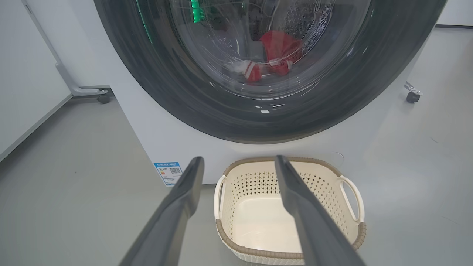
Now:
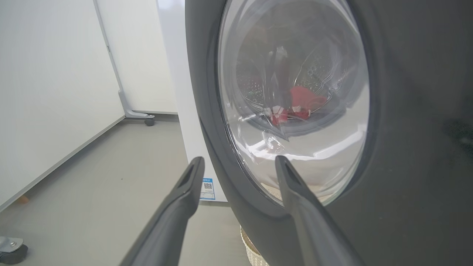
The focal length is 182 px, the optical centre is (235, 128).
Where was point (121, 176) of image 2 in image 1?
[73, 169]
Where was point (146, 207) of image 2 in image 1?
[105, 203]
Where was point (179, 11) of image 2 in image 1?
out of view
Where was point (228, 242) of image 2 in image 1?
[207, 231]
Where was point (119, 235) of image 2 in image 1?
[75, 243]
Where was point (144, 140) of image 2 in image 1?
[98, 121]
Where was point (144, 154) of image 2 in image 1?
[99, 139]
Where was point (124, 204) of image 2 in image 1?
[78, 203]
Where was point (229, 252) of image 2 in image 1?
[208, 242]
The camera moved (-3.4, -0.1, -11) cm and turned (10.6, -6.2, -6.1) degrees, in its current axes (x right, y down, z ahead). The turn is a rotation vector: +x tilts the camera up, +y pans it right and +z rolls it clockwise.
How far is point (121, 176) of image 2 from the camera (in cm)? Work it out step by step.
Same point in image 1: (73, 169)
Lens distortion: too large to triangulate
Depth by eye ≈ 71.5 cm
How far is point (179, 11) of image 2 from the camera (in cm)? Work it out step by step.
Same point in image 1: out of view, so can't triangulate
Depth by eye ≈ 33.2 cm
